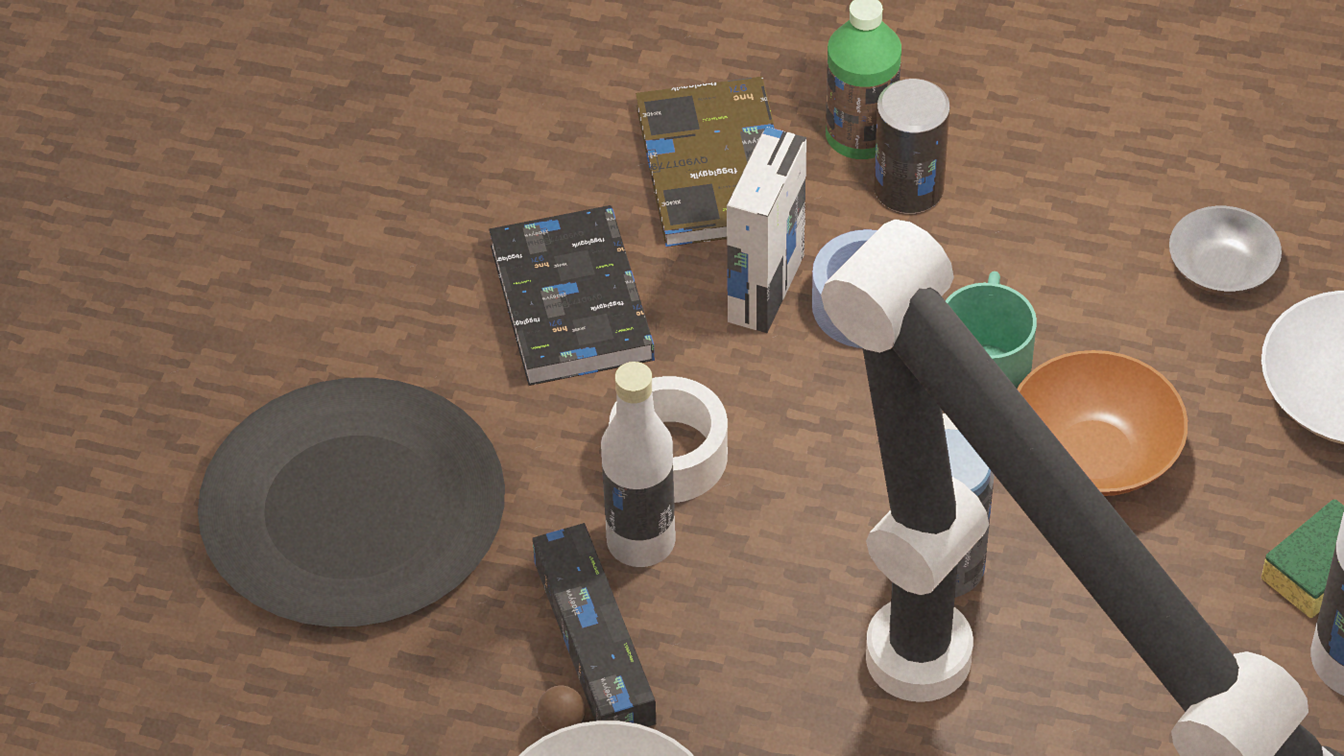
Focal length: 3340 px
Prompt: How far is point 1115,365 from where the picture was taken? Give it in feet. No need to be exact. Answer in a sentence.
Response: The distance between the lens and point 1115,365 is 10 feet.

Prompt: If I'm looking through this camera, how far away is the book located at 700,152? Give it in feet. No need to be exact. Answer in a sentence.
Response: The estimated depth of the book located at 700,152 from the camera is 10 feet.

Prompt: How much distance separates the camera from the bowl located at 1110,416? Give it in feet. No need to be exact. Answer in a sentence.
Response: The bowl located at 1110,416 appears at a camera distance of 10 feet.

Prompt: What's the distance from my viewpoint to the bottle located at 637,474? Give it in feet. No need to be exact. Answer in a sentence.
Response: The camera is separated from the bottle located at 637,474 by 9 feet.

Prompt: does point 1088,555 exceed 3.8 feet in distance from the camera
Response: yes

Prompt: Measure the straight-line distance from point 1088,555 to the bowl located at 1110,416. Give it in feet. No need to be exact. Answer in a sentence.
Response: The real-world distance between point 1088,555 and the bowl located at 1110,416 is approximately 2 feet.

